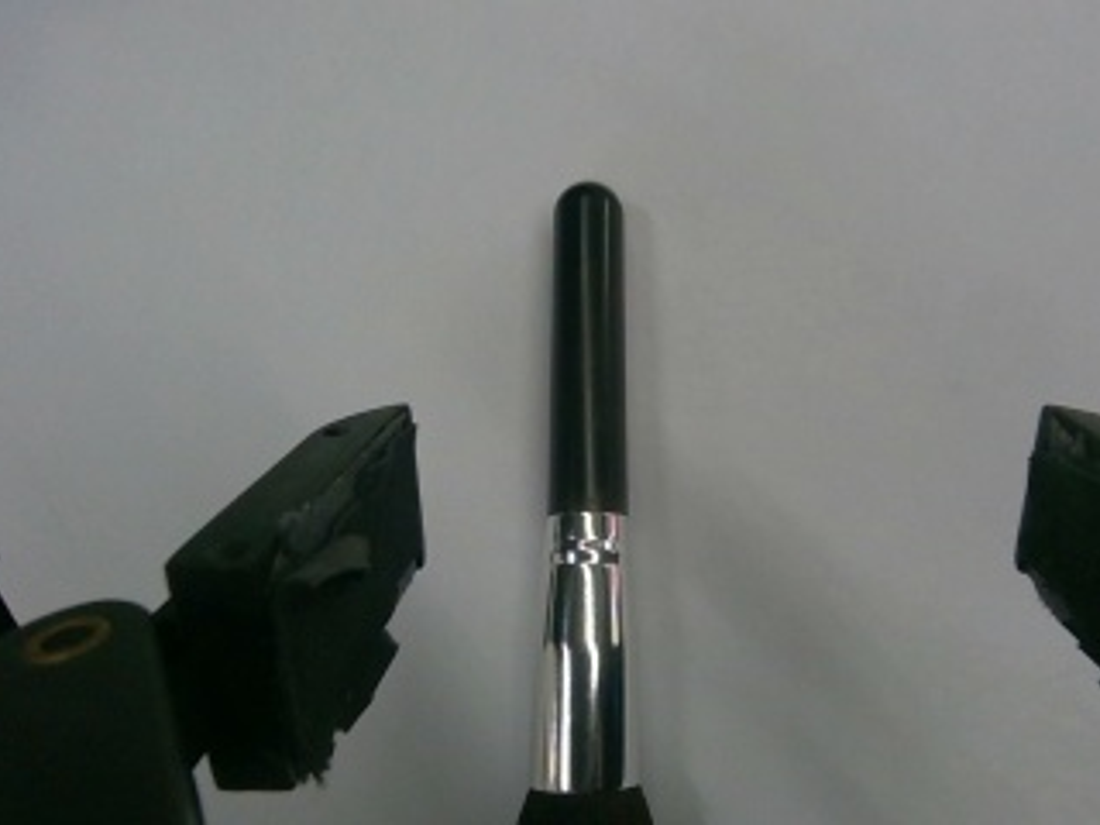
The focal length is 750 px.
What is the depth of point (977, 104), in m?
0.20
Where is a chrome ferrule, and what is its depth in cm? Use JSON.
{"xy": [586, 709], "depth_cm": 13.9}
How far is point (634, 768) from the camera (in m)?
0.14
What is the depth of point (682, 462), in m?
0.17
